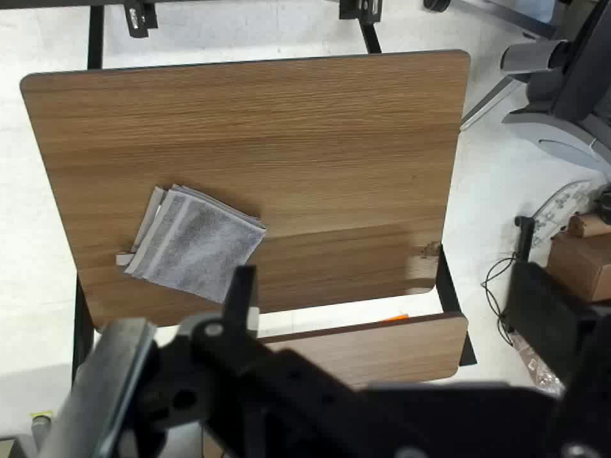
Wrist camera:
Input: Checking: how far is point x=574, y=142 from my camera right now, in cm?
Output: 95.1 cm
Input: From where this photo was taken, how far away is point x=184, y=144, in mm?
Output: 680 mm
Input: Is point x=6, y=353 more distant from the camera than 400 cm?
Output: No
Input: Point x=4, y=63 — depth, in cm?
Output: 119.3 cm
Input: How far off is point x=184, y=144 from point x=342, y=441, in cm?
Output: 65.3 cm
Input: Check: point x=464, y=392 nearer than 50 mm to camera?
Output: No
